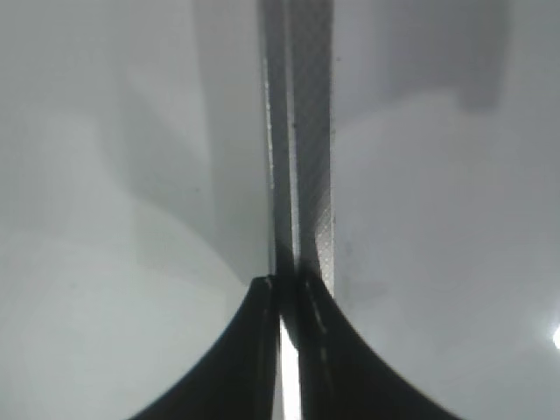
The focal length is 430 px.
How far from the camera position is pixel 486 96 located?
13.0cm

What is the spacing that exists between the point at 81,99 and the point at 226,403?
0.325 ft

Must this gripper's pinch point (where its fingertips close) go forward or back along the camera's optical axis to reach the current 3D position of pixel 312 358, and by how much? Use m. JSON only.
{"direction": "back", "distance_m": 0.036}

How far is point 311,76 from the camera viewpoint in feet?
0.39

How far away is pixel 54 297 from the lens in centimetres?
14.5

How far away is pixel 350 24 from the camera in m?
0.12

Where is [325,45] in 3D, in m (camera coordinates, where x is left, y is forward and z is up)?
(-0.012, 0.119, 0.041)

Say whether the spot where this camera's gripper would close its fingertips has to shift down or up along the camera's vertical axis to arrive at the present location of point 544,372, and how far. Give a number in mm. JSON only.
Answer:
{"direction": "down", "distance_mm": 32}

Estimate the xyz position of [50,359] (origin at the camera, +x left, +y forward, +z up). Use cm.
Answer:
(8.1, 15.2, -5.7)

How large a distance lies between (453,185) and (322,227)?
0.150 feet

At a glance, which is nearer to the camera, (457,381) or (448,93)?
(448,93)

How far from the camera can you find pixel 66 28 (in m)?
0.12

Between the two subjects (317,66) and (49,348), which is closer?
(317,66)

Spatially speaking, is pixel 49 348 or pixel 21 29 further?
pixel 49 348

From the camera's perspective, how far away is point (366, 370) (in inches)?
2.94

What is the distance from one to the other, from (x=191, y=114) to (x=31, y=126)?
0.05 meters

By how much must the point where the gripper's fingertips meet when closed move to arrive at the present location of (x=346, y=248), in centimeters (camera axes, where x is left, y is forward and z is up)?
(-1.9, 2.2, 1.8)

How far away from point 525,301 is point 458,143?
66 millimetres

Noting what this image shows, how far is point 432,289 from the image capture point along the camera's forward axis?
15.0cm

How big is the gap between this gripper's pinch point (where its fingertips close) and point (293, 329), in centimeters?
1.4

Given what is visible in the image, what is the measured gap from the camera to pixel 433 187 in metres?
0.14

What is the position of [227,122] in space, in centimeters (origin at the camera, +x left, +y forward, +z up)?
(1.6, 13.3, 2.3)

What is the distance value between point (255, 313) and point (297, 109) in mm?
58

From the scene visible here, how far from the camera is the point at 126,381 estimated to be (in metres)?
0.16
